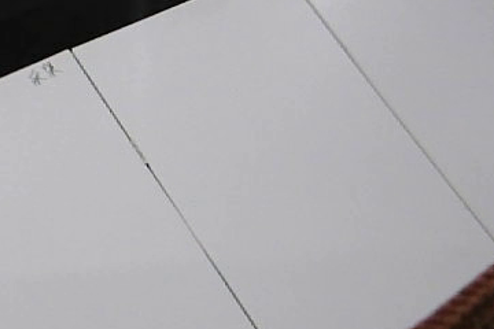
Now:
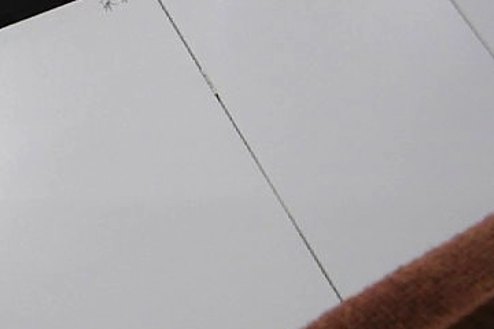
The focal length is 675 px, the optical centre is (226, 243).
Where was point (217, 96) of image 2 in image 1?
[147, 165]
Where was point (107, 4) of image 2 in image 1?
[36, 79]
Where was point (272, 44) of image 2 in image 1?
[195, 112]
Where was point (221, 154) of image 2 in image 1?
[153, 219]
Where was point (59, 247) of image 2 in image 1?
[0, 319]
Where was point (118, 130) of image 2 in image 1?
[53, 202]
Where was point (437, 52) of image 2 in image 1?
[346, 115]
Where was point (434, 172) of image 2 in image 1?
[349, 226]
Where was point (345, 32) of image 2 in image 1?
[262, 98]
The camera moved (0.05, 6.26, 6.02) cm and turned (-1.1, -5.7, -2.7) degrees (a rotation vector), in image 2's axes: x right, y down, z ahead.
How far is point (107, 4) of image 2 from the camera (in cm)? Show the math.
In image 1: (36, 79)
Lens distortion: small
With the camera's turn undone = (36, 79) rotated by (1.1, 5.7, 2.7) degrees = (114, 62)
Shift in y = 62 - 4 = 58 px
Pixels from centre = 62 - 243 = -181 px
Depth = (focal length * move down - pixels from centre * move ahead) / shift = (675 * 6.26 - (-181) * 6.02) / 58 = (4225.5 - (-1089.62)) / 58 = 5315.12 / 58 = 91.6 cm
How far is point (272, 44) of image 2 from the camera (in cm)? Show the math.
In image 1: (195, 112)
Lens distortion: small
With the camera's turn undone = (195, 112) rotated by (1.1, 5.7, 2.7) degrees = (269, 99)
Shift in y = 99 - 44 = 55 px
Pixels from centre = 99 - 243 = -144 px
Depth = (focal length * move down - pixels from centre * move ahead) / shift = (675 * 6.26 - (-144) * 6.02) / 55 = (4225.5 - (-866.88)) / 55 = 5092.38 / 55 = 92.6 cm
